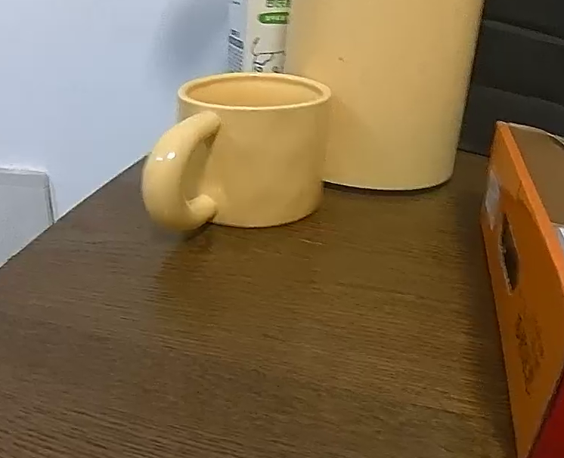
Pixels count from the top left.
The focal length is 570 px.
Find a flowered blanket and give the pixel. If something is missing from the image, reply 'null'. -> null
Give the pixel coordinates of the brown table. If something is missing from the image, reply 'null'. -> [248, 352]
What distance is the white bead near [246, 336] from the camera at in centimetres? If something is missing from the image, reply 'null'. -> null
